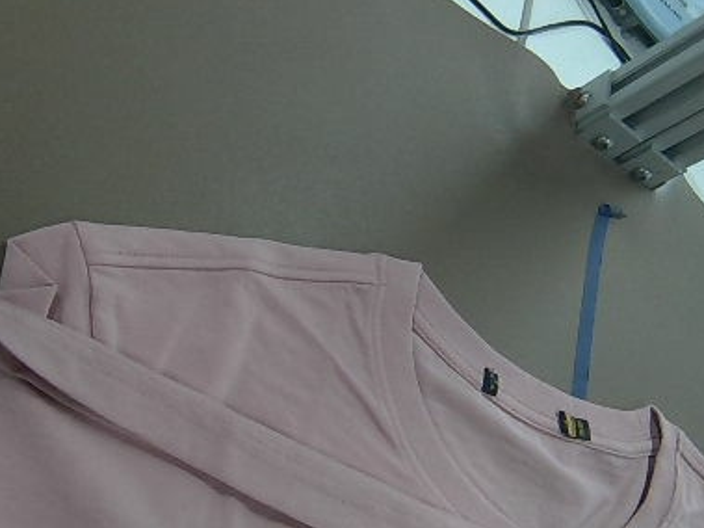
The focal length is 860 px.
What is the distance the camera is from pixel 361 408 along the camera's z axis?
0.34 m

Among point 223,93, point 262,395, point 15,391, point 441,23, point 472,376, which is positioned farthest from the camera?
point 441,23

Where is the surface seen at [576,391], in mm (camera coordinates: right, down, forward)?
(107, 61, 415)

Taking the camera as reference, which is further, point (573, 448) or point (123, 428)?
point (573, 448)

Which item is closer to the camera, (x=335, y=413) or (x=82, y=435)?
(x=82, y=435)

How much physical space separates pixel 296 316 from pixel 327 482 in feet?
0.21

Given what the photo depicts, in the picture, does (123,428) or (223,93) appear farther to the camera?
(223,93)

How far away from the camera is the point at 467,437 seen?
0.36 metres

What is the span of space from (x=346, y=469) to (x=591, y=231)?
0.707 ft

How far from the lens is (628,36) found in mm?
774

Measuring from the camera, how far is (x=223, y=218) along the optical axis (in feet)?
1.09

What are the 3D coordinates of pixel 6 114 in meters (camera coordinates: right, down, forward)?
(-0.118, -0.051, 0.293)

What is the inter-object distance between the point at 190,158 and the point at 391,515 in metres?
0.16

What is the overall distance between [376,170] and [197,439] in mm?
156

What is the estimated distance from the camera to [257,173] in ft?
1.14

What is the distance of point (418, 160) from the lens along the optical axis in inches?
16.04

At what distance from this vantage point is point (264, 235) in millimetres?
339

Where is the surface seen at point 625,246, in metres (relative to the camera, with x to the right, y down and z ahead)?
(0.147, -0.009, 0.481)

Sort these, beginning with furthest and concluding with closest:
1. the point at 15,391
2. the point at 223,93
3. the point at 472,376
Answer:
1. the point at 472,376
2. the point at 223,93
3. the point at 15,391

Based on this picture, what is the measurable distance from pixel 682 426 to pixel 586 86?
0.19m

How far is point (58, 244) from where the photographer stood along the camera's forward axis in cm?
28.5

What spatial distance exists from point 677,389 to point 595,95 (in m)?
0.16

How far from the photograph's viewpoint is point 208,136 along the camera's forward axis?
1.119 feet
